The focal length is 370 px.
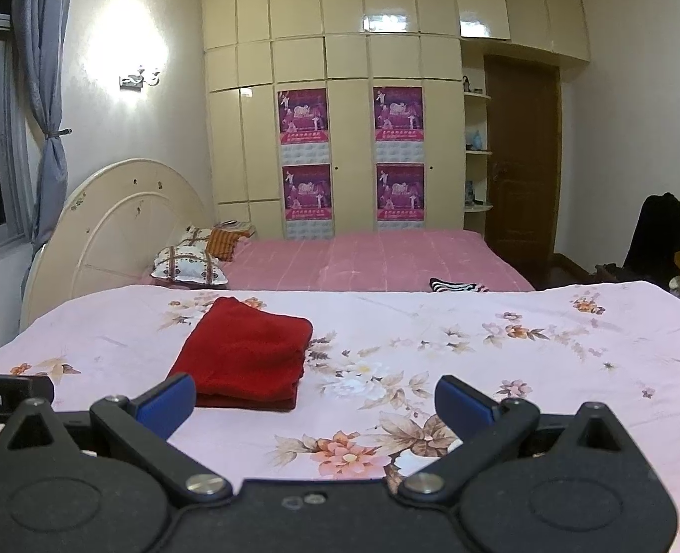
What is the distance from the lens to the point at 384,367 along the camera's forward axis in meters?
0.61

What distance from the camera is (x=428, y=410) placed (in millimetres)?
500

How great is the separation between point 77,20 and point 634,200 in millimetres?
3737

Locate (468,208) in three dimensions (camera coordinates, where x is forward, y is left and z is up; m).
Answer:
(3.088, -1.123, 0.600)

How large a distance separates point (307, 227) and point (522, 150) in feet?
7.10

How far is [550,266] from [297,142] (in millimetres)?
2635

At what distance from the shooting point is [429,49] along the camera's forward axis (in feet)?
8.15

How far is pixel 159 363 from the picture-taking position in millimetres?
618

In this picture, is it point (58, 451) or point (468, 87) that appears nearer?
point (58, 451)

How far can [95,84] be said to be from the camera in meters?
1.38

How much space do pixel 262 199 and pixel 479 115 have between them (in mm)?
2082

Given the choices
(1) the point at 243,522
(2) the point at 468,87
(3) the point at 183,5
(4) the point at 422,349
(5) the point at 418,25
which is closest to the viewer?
(1) the point at 243,522

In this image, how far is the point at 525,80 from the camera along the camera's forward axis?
285.2cm

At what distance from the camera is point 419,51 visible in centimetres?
249.3

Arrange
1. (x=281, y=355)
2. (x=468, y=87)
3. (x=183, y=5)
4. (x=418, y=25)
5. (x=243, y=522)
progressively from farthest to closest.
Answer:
1. (x=468, y=87)
2. (x=418, y=25)
3. (x=183, y=5)
4. (x=281, y=355)
5. (x=243, y=522)

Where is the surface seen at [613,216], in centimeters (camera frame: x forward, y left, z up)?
(250.5, -232.0, 53.5)

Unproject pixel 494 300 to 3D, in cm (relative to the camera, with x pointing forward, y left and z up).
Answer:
(83.9, -37.1, -5.4)

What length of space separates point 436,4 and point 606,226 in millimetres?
2320

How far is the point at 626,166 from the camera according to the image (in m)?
2.22

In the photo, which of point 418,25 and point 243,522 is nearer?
point 243,522

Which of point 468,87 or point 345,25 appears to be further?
point 468,87

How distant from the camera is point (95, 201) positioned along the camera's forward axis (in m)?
1.42

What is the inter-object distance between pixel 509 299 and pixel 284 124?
2.42m
